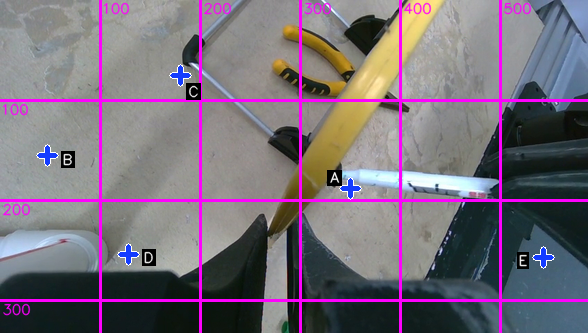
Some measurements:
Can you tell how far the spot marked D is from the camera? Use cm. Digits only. 21.3
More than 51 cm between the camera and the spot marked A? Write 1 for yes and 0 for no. 0
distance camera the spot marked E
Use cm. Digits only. 40.7
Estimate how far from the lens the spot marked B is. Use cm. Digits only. 20.0
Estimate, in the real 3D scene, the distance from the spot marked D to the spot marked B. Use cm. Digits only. 8.7
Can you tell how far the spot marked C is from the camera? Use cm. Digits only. 24.2
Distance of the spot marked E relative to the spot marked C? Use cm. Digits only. 50.7
